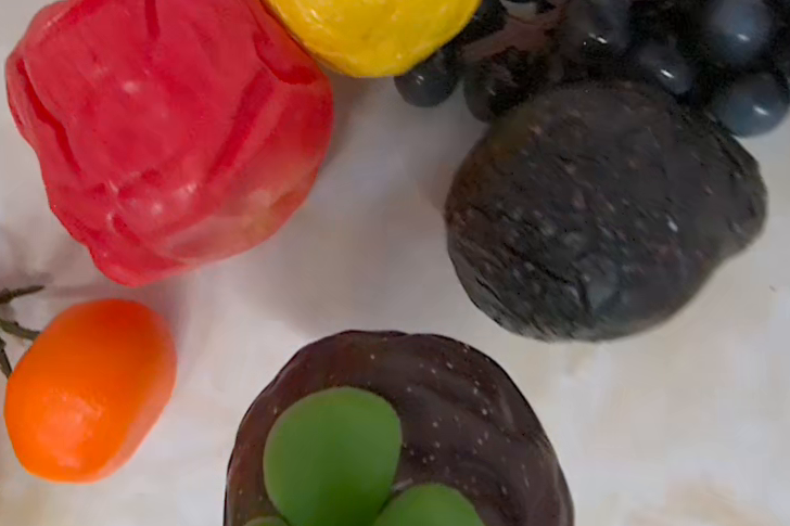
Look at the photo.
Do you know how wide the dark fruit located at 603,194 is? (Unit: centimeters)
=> I'd estimate 6.5 cm.
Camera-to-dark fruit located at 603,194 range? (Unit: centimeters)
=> 15.0 cm.
